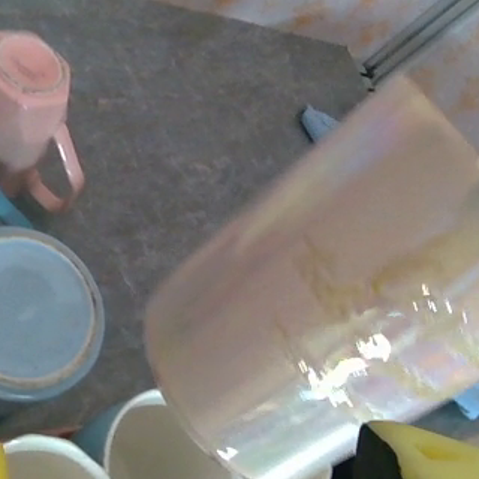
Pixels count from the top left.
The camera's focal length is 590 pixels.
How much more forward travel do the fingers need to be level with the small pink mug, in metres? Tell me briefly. Roughly 0.287 m ahead of the tips.
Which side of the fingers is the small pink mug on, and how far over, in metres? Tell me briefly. Maybe 0.105 m to the left.
